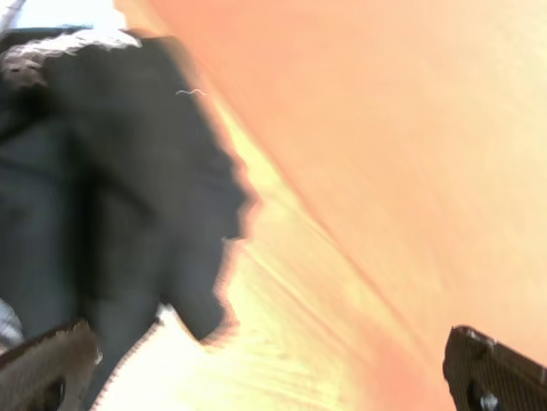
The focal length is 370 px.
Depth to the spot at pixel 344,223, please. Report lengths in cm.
About 69.5cm
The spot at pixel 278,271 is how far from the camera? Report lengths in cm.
About 58.5cm
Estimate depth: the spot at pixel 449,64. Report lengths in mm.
About 425mm
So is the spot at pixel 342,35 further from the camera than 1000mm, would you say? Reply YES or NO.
NO
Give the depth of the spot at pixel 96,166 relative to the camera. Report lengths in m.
About 0.198m
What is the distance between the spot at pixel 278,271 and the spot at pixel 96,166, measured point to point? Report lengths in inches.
About 16.5in
